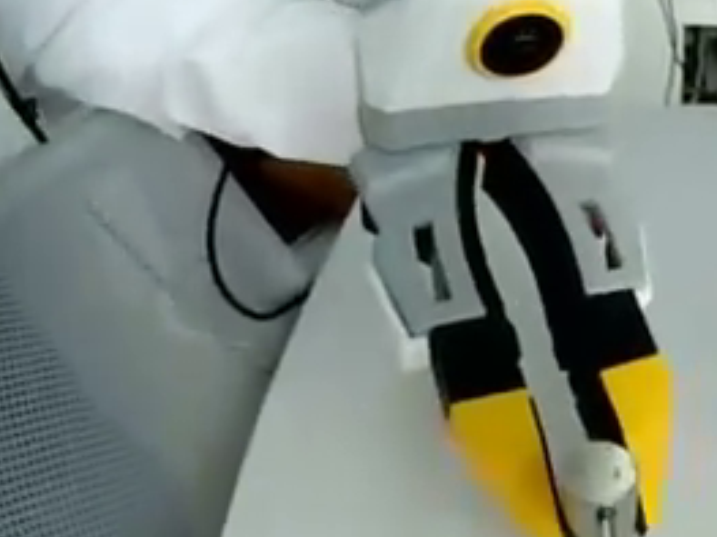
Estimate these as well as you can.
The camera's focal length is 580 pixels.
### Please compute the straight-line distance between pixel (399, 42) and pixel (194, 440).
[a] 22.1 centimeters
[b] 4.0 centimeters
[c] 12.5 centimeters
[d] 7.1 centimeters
a

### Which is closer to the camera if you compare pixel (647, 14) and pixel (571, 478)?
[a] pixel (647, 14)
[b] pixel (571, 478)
b

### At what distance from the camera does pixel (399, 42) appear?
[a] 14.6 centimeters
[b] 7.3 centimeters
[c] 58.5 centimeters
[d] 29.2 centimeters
a

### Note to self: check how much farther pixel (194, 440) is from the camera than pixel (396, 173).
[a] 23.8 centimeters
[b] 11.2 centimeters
b

